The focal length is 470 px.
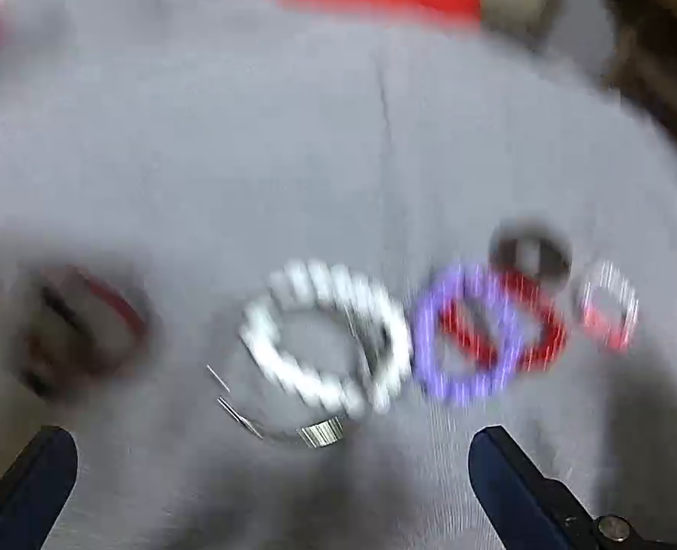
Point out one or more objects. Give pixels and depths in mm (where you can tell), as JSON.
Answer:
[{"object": "purple bracelet", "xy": [466, 342]}, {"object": "pink-clear bracelet", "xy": [609, 303]}, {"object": "metal bangle", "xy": [309, 430]}, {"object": "grey cloth", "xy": [346, 142], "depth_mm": 298}, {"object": "red bracelet", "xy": [533, 320]}, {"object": "dark ring", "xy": [531, 250]}]

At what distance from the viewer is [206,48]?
378 millimetres

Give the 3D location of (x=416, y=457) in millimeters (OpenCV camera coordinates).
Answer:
(32, 70, 169)

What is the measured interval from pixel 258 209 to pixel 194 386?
106 mm

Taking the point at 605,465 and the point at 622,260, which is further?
the point at 622,260

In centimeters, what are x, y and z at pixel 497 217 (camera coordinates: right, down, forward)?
(9.9, -3.6, 27.5)

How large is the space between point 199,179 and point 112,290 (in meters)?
0.086

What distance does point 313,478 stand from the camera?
0.516 ft

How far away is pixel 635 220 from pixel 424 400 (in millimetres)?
270

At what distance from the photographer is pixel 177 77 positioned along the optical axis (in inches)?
13.21

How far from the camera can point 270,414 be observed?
171mm

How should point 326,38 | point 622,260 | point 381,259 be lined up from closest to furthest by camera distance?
point 381,259 → point 622,260 → point 326,38

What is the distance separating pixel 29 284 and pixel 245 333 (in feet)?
0.368

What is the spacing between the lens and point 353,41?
44.1 cm

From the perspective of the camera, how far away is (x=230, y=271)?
0.214m

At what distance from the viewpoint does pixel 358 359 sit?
7.62 inches

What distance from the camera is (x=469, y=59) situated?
18.81 inches

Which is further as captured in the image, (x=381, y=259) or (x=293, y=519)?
(x=381, y=259)
